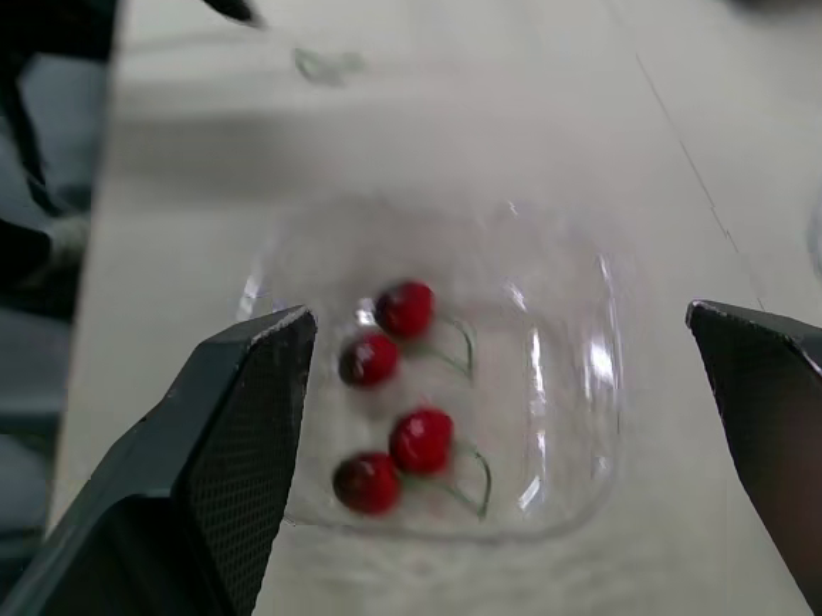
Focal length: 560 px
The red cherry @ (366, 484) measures 0.030 m across.
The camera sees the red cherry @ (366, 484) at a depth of 0.242 m.
